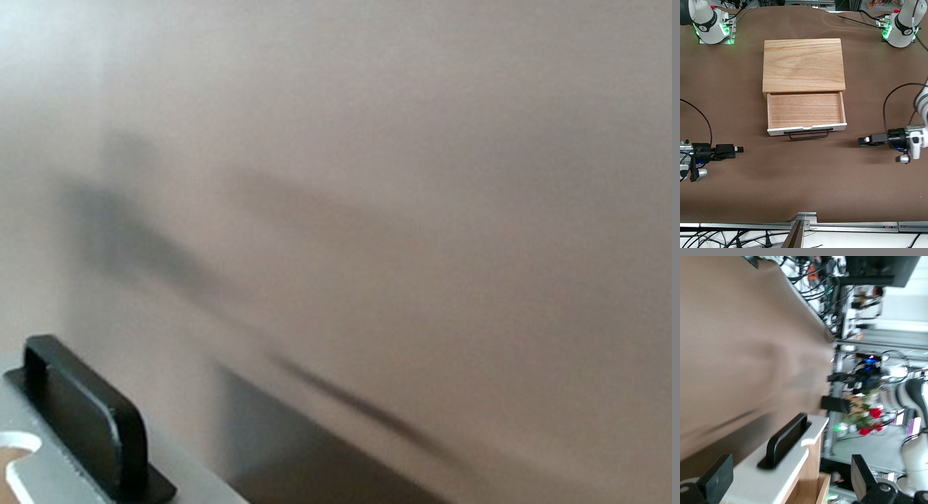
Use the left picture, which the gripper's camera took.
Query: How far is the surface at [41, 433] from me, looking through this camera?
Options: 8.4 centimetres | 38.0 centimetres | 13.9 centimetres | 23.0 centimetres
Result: 38.0 centimetres
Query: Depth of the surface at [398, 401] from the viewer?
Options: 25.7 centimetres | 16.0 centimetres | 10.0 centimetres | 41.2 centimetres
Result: 41.2 centimetres
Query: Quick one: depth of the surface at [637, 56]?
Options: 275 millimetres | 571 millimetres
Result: 275 millimetres
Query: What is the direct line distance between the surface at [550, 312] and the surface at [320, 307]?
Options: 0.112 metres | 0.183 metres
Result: 0.183 metres
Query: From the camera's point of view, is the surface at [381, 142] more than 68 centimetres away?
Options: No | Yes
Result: No
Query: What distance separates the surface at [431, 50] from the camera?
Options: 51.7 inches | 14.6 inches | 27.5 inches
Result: 14.6 inches
